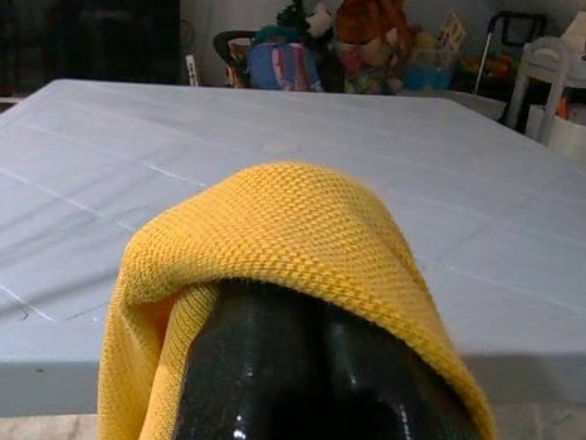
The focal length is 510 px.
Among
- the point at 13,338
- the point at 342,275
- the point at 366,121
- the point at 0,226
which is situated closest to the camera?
the point at 342,275

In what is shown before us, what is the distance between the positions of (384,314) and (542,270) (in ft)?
1.17

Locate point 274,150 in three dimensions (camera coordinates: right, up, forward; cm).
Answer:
(-2.2, 8.2, 59.4)

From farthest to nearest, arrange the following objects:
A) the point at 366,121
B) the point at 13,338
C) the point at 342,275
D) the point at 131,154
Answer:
1. the point at 366,121
2. the point at 131,154
3. the point at 13,338
4. the point at 342,275

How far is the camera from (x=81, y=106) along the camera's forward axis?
2.423 feet

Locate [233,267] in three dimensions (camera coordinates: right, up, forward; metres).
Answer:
(-0.008, -0.006, 0.068)

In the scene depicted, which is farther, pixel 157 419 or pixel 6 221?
pixel 6 221

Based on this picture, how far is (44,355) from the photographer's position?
24.5cm

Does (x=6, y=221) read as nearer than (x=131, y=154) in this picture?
Yes

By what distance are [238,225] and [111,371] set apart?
2.05 inches

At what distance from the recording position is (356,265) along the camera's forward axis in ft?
0.22

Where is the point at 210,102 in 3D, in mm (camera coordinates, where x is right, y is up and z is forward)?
(-134, 191, 819)

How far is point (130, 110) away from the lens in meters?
0.74

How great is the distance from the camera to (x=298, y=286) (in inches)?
2.58

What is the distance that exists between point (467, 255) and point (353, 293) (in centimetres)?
34.5

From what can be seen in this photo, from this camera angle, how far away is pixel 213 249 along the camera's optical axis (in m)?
0.07

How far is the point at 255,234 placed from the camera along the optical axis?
0.229ft

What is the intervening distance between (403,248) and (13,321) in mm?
251

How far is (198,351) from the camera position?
0.06 metres

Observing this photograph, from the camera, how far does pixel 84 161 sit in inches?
19.80

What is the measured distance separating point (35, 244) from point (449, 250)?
0.981ft

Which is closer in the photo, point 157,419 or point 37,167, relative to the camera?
point 157,419

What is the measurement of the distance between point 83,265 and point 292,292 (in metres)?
0.29
